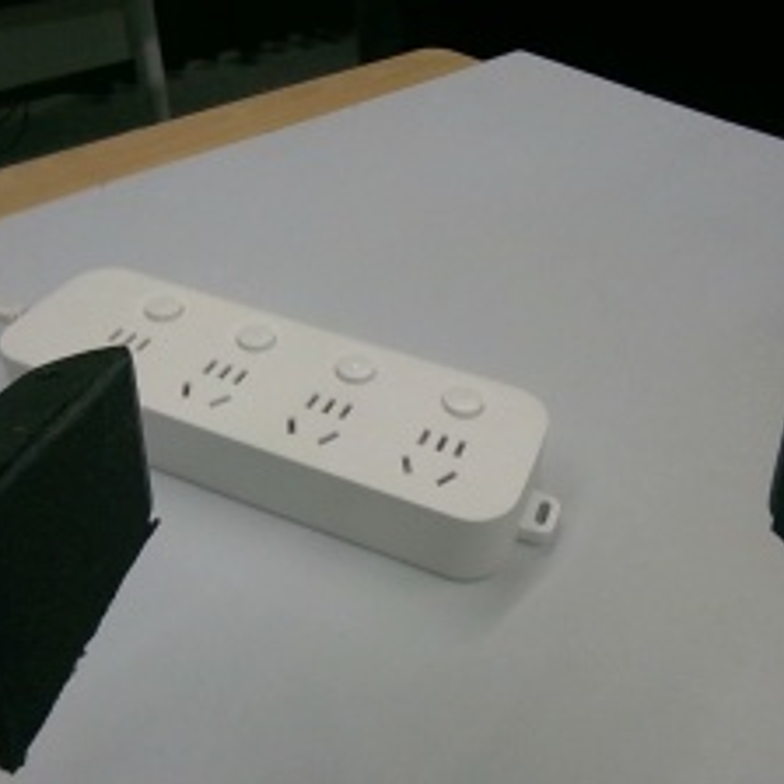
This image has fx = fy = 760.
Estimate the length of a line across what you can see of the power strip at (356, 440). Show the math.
Physical size ≈ 21.5 cm
Edges: (12, 326), (557, 507)
Size in pixels = sqrt((557 - 12)^2 + (507 - 326)^2) = 574 px
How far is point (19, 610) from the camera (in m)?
0.07
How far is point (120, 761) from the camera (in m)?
0.20
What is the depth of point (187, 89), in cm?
200.1
